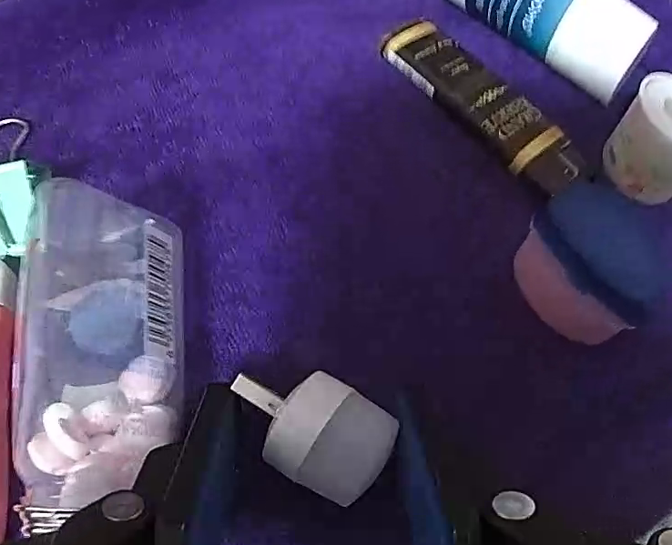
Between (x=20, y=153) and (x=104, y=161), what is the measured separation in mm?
31

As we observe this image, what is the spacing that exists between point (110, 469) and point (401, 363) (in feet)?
0.232

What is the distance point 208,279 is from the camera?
0.455ft

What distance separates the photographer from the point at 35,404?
0.308 ft

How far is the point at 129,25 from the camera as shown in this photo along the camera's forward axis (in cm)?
16.3

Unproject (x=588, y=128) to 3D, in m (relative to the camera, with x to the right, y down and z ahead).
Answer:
(0.084, -0.047, 0.167)

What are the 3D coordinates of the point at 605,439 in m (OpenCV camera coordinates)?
(0.069, 0.043, 0.126)

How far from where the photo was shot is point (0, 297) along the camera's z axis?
4.83 inches

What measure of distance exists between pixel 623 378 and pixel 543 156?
0.066 metres

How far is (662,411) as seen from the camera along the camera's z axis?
0.421 ft

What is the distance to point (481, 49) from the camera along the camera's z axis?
7.05 inches

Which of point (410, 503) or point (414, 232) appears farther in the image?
point (414, 232)

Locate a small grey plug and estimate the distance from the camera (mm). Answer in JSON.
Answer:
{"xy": [329, 436], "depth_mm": 102}

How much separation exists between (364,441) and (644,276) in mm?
70

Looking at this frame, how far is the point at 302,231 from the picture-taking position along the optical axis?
146mm

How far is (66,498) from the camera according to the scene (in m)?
0.092

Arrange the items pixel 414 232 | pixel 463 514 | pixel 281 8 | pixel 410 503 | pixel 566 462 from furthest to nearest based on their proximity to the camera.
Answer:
1. pixel 281 8
2. pixel 414 232
3. pixel 566 462
4. pixel 410 503
5. pixel 463 514

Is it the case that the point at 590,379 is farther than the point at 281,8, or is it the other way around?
the point at 281,8
